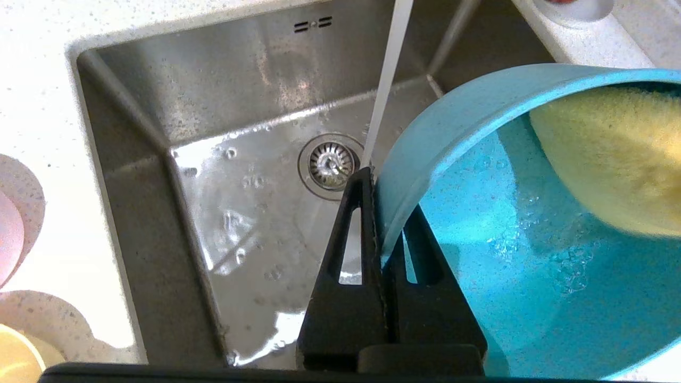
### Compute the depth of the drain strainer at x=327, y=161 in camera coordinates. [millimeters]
557 mm

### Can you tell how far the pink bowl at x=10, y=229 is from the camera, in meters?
0.259 m

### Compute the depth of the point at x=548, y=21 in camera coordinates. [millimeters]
413 mm

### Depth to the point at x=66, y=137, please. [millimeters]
300 mm

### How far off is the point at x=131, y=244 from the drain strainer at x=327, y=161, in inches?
12.6 in

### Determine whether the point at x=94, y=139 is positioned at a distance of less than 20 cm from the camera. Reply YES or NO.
NO

